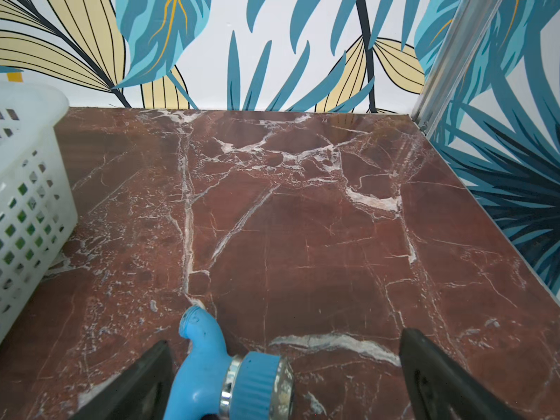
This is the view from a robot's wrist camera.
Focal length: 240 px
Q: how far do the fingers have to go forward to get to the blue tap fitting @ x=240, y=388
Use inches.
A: 0.4 inches
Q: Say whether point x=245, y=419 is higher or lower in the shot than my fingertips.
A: lower
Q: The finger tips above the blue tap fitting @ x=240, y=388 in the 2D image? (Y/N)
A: Y
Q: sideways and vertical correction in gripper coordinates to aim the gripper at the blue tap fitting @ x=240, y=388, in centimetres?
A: left 2.6 centimetres and down 5.1 centimetres
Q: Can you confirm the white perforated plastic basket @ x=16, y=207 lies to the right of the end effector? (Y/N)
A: N
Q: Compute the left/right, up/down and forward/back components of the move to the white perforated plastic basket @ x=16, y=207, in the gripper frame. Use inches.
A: left 6.6 inches, up 0.9 inches and forward 2.6 inches
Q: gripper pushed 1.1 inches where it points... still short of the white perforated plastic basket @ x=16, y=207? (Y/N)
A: Y
